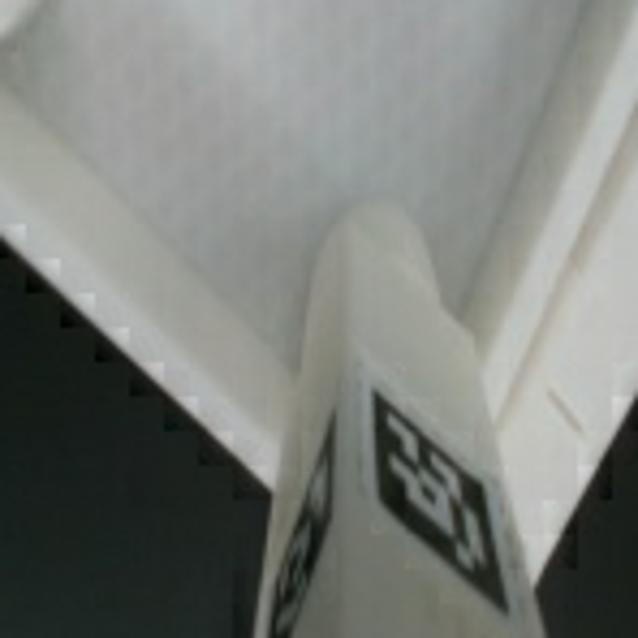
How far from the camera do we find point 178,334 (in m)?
0.152

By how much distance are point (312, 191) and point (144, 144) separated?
4.1 cm

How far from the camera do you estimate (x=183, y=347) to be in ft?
0.494

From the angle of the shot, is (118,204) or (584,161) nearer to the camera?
(584,161)

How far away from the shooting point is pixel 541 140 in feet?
0.511

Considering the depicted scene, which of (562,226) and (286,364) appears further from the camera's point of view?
(286,364)

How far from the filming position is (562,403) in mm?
146

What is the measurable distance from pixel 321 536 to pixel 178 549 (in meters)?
0.115

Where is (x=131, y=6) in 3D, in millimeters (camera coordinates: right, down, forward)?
(-43, -40, 162)

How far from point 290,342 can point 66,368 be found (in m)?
0.058

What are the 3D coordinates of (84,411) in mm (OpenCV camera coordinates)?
(-62, 14, 186)

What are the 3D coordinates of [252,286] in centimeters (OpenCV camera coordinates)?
(-1.7, -0.5, 17.4)

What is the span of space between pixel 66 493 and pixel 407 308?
10.8cm

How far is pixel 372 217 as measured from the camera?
163 mm

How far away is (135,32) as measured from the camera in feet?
0.537

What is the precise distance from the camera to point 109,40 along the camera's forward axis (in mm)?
164

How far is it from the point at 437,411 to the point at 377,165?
0.064 m

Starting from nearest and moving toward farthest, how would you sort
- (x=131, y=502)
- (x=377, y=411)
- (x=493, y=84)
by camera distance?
(x=377, y=411), (x=493, y=84), (x=131, y=502)

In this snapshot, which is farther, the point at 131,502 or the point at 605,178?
the point at 131,502

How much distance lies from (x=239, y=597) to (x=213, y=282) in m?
0.054

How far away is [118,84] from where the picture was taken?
166 millimetres

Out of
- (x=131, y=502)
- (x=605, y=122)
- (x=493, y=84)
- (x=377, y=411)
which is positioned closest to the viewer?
(x=377, y=411)

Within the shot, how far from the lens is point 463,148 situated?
0.164 m
